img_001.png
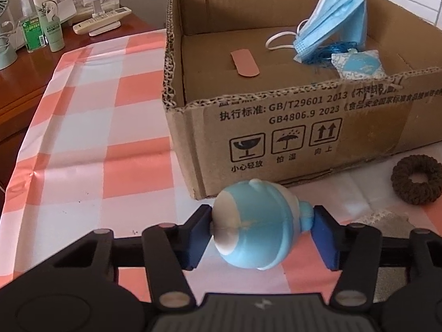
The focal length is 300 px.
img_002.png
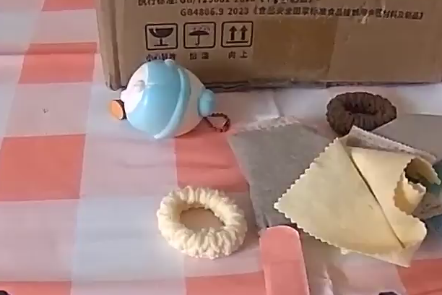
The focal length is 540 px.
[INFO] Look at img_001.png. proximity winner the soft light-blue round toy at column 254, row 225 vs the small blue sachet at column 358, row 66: soft light-blue round toy
